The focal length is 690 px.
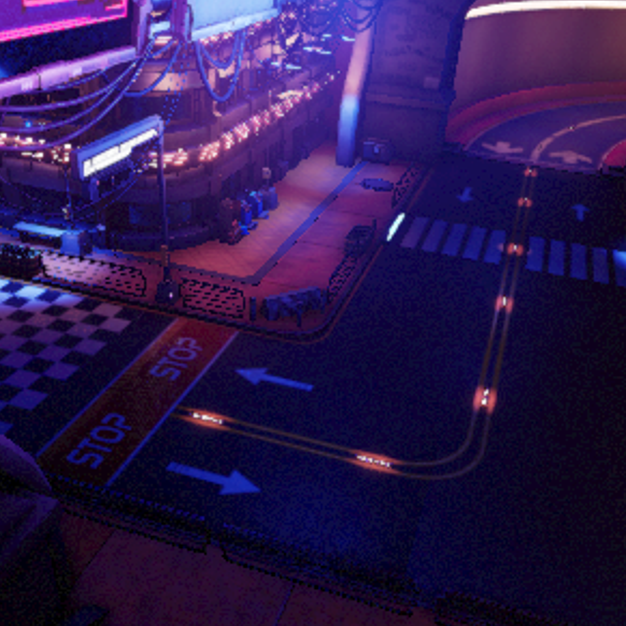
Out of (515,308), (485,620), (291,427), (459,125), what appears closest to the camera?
(485,620)

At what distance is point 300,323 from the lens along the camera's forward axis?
27.4 m

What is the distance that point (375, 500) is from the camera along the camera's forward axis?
63.5 ft

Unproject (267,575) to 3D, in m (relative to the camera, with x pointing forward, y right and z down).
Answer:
(16.43, -1.13, 6.59)

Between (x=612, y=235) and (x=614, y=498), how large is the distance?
22811 mm

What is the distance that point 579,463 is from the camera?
21.5 metres

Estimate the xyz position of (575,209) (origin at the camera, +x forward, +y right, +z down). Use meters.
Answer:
(42.75, 15.73, -5.89)

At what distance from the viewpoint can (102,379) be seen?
2379cm

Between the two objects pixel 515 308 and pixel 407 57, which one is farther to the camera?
pixel 407 57

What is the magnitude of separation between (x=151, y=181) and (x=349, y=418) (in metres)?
15.4

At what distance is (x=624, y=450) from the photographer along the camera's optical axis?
22.2m

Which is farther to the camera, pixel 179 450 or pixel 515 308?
pixel 515 308

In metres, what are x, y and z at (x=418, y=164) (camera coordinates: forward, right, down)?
(48.10, 7.05, -9.61)

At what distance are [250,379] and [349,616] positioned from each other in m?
10.5

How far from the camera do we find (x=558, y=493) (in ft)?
66.1

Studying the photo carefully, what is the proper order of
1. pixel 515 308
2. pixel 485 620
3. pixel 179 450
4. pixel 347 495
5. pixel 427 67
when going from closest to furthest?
pixel 485 620 < pixel 347 495 < pixel 179 450 < pixel 515 308 < pixel 427 67

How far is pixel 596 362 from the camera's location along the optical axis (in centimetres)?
2708

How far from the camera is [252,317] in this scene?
27529mm

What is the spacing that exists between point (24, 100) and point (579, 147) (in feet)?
135

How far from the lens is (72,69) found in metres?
14.4

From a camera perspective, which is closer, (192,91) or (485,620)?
(485,620)

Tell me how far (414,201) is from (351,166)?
20.7ft

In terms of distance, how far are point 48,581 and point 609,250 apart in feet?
108
